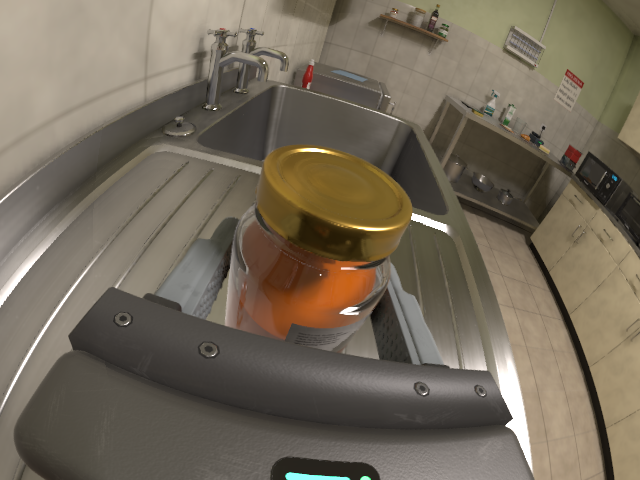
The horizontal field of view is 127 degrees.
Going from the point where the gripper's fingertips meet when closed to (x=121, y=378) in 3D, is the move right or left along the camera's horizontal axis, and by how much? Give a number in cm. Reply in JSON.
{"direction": "left", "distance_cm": 2.9}

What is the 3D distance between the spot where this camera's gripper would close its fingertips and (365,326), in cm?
15.5

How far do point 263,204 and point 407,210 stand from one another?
0.169 feet

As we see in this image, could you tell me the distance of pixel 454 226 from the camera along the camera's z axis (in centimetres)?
45.7

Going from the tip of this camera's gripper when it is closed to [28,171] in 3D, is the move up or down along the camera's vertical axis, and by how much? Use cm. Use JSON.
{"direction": "up", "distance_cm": 8.8}

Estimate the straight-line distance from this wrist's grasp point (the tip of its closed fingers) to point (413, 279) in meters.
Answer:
0.231

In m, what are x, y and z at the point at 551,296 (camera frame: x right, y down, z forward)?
(2.058, 0.502, 1.962)

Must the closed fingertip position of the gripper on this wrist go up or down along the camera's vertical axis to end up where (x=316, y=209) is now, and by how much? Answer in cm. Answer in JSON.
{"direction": "up", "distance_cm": 1.7}

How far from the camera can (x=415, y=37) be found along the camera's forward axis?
208.0 centimetres

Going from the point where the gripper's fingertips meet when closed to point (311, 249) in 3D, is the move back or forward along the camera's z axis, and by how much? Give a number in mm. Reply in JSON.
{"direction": "back", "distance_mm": 63}

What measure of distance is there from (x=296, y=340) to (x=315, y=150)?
80mm

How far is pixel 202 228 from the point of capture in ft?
1.031

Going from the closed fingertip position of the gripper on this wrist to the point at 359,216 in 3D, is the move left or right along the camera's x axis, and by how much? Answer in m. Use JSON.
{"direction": "right", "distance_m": 0.020}

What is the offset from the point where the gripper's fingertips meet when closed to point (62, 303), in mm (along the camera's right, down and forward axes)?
(-236, 52, 39)

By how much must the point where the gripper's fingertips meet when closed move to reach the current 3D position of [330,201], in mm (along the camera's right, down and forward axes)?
(10, -21, -59)

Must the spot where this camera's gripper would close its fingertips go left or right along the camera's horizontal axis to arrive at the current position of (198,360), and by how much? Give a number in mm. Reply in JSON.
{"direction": "left", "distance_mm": 17}

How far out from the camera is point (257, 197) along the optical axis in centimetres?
10.2

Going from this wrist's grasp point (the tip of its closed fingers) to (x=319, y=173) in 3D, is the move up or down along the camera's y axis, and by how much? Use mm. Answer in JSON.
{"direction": "up", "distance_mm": 33}

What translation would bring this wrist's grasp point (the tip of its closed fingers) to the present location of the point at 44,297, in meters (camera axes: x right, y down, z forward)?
(-0.263, 0.048, 0.035)

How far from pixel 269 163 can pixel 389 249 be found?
5.2 cm
